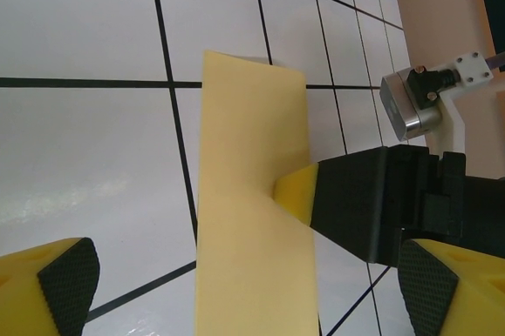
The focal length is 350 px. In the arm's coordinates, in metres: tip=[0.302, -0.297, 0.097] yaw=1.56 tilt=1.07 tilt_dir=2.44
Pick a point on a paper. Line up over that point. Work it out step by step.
Paper: pixel (255, 251)
Spot straight below the gripper: (95, 244)
Error right in the image ≈ 0.107 m
Error up in the image ≈ -0.007 m
Image right, in the arm's axes = (cos(yaw), sin(yaw)) = (cos(1.56), sin(1.56)) = (0.011, 1.000)
Image up, in the arm's axes = (-sin(yaw), cos(yaw)) = (-1.000, 0.011)
Move = error right × image right + error up × image up = 0.107 × (0.011, 1.000) + (-0.007) × (-1.000, 0.011) = (0.008, 0.107) m
New position = tip + move = (0.302, -0.297) + (0.008, 0.107) = (0.310, -0.190) m
Distance to move = √(0.008² + 0.107²) = 0.107 m
Already lined up (within 0.02 m)? 0.107 ≥ 0.02, so no
